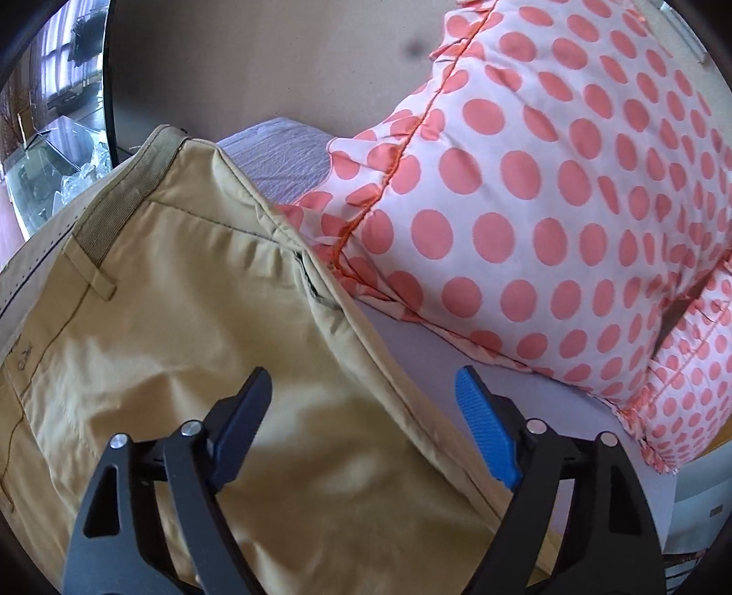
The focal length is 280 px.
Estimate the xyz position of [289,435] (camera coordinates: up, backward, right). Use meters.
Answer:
(-0.061, -0.113, -0.034)

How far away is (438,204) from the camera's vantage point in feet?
0.513

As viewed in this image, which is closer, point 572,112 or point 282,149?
point 572,112

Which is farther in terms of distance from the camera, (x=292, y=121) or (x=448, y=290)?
(x=292, y=121)

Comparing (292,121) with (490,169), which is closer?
(490,169)

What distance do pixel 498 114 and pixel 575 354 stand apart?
0.185 meters

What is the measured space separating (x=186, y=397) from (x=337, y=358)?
78 millimetres

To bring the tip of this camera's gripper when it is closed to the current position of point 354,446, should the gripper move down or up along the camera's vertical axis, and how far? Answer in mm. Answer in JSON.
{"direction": "down", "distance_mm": 36}

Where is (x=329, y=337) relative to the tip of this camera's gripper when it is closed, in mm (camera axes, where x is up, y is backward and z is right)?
(15, -11, -18)

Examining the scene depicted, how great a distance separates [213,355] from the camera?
0.407 feet

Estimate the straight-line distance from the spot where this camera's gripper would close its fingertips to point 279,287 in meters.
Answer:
0.069

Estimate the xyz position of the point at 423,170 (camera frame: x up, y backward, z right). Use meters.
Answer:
(0.079, -0.158, 0.036)

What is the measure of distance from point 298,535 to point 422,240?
0.572ft

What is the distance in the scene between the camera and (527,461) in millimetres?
59

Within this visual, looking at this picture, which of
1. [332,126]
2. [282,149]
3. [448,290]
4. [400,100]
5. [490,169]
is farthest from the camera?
[332,126]

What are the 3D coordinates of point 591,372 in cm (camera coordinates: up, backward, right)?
(-6.5, -18.3, 20.1)

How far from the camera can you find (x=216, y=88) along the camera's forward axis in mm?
323

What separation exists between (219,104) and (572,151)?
499mm

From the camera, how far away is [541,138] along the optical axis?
127mm

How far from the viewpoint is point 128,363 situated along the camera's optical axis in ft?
0.327

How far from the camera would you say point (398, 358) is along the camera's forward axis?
0.174m

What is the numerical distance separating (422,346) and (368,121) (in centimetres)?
28.7

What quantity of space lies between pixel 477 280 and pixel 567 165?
0.099m

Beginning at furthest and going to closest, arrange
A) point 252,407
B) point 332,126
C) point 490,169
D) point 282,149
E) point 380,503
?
point 332,126, point 282,149, point 490,169, point 380,503, point 252,407

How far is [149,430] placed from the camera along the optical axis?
0.284 ft

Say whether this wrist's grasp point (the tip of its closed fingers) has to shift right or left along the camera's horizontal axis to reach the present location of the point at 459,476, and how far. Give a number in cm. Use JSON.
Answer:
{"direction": "right", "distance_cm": 5.0}

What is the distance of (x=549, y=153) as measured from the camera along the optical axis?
0.420 ft
